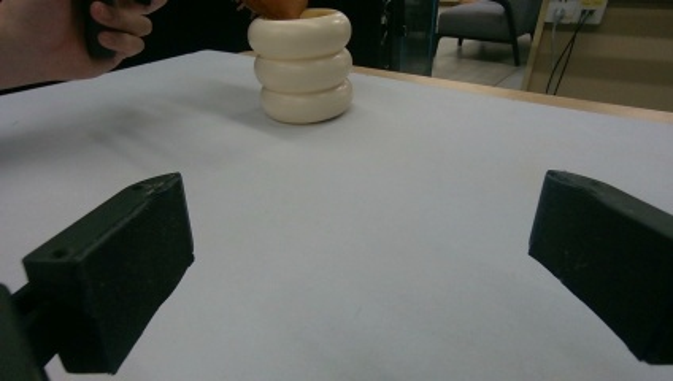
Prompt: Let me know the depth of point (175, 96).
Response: Approx. 0.473 meters

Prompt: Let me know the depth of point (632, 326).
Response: Approx. 0.067 meters

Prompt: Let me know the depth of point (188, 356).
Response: Approx. 0.152 meters

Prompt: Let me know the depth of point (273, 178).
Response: Approx. 0.274 meters

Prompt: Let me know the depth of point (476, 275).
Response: Approx. 0.181 meters

